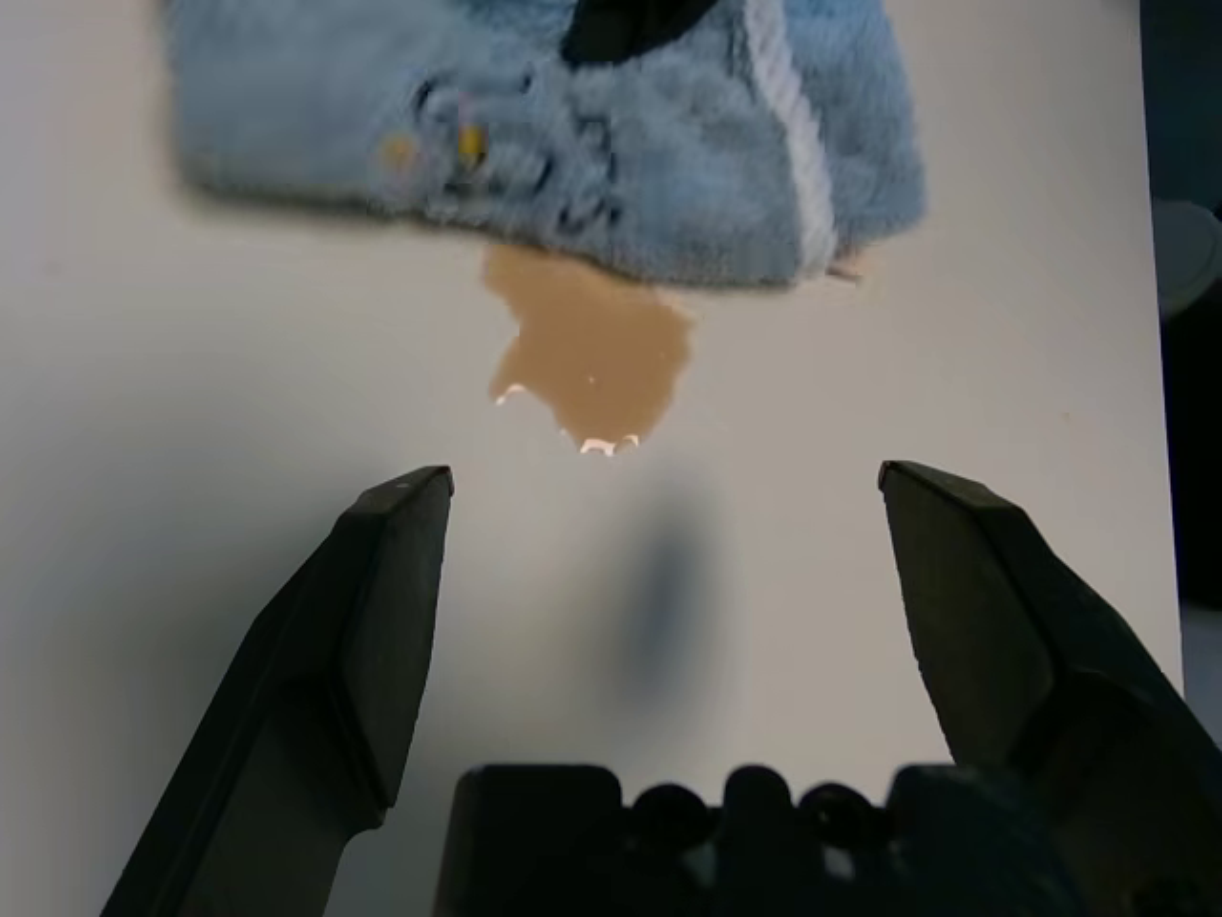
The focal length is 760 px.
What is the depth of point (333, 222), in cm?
16.5
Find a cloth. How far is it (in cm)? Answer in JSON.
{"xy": [739, 153], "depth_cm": 18.4}
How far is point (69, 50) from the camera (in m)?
0.159
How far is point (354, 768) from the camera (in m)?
0.084
